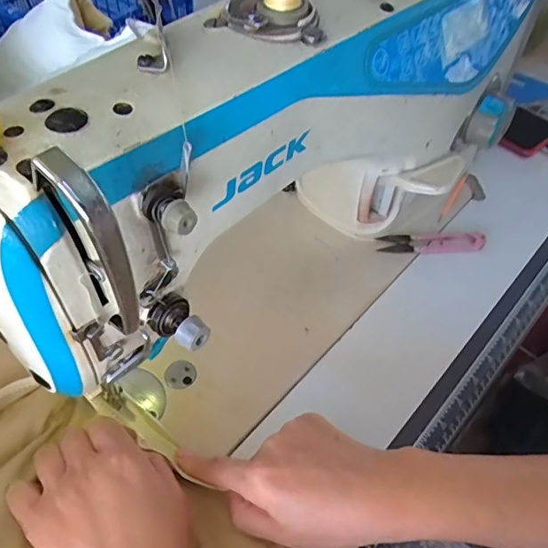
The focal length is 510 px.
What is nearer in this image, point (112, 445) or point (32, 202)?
point (32, 202)

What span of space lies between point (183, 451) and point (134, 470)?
0.072m

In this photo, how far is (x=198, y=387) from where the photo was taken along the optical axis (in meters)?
0.386

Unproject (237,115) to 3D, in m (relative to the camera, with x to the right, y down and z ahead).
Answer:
(-0.018, -0.076, 0.252)

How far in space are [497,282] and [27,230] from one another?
0.423 m

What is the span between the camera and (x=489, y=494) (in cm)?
27.5

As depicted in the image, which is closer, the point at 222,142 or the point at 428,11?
the point at 222,142

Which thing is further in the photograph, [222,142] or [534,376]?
[534,376]

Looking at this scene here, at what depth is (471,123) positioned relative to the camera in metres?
0.441

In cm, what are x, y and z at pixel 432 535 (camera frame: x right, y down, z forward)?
(8.7, 14.3, 26.7)

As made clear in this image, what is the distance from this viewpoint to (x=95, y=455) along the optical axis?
0.947ft

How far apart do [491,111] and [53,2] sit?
66.6cm

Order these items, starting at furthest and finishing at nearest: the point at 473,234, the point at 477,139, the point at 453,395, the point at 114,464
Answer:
the point at 473,234 > the point at 477,139 > the point at 453,395 > the point at 114,464

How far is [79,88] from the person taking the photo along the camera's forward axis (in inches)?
9.65

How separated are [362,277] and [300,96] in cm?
22.1

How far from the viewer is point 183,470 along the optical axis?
33.2 cm

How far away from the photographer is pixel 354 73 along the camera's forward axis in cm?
29.8

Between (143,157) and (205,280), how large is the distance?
264 mm

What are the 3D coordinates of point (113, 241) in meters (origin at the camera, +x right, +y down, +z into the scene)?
(-0.060, -0.012, 0.190)

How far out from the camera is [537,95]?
27.23 inches

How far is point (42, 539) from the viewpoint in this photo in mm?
260

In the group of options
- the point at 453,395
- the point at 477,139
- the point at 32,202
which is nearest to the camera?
the point at 32,202

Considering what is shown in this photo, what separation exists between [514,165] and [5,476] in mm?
561
